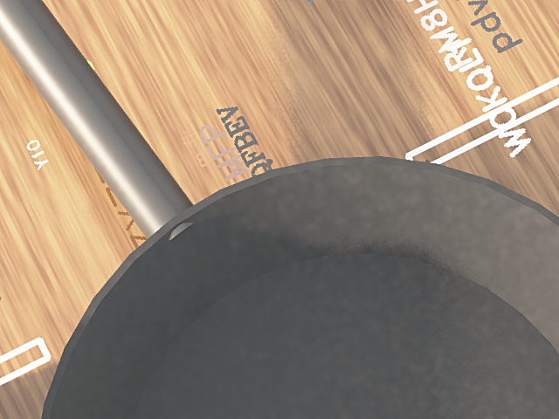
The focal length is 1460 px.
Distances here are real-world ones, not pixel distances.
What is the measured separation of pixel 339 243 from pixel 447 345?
0.058 metres

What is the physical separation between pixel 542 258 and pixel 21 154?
214mm

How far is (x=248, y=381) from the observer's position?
0.568 metres

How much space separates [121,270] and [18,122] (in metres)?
0.100

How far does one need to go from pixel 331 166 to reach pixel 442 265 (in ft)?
0.219

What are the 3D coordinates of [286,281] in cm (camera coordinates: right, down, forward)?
(0.3, 2.9, 58.0)

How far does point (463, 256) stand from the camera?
57.4cm

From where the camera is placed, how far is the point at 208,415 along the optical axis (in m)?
0.564

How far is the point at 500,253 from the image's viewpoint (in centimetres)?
56.5

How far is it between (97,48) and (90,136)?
7.7 centimetres

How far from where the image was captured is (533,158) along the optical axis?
23.59 inches

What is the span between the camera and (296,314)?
1.889ft

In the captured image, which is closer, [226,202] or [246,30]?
[226,202]

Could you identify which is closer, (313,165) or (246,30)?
(313,165)

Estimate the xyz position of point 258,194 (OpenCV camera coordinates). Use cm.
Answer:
(-0.8, -0.6, 55.2)

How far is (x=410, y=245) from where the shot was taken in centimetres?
57.8

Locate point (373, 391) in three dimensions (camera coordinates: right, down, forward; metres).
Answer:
(0.036, 0.071, 0.567)

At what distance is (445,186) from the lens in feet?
1.816

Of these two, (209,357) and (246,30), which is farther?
(246,30)

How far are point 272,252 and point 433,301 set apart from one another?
0.066 metres

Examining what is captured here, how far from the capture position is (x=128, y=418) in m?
0.561
